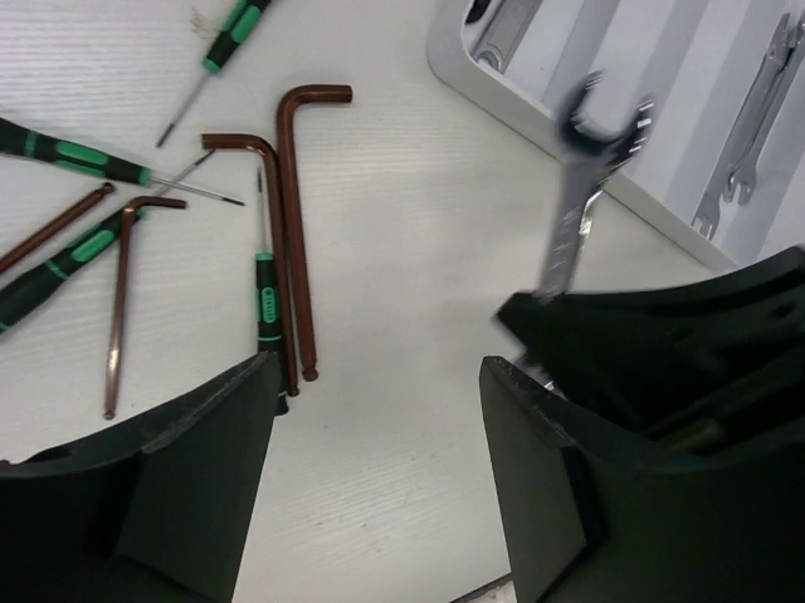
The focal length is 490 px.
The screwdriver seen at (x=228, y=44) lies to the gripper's left.
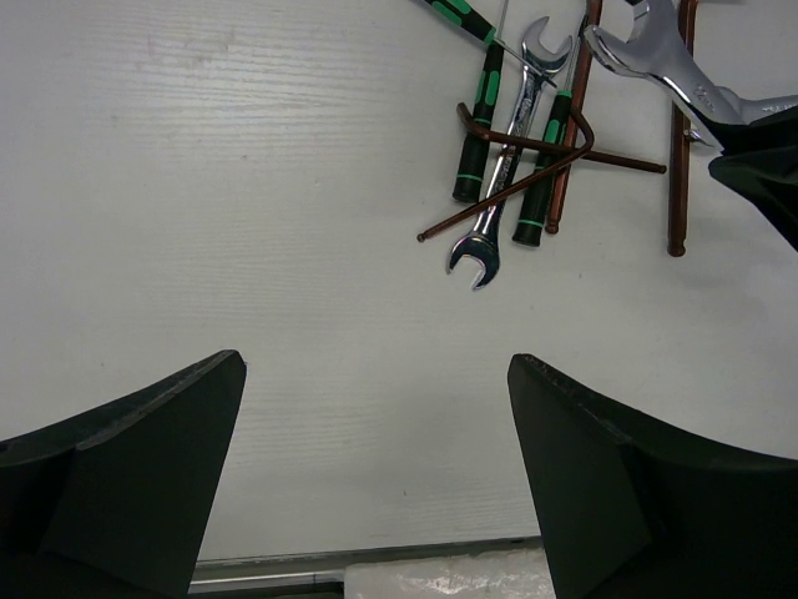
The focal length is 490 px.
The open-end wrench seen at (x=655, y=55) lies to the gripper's right.
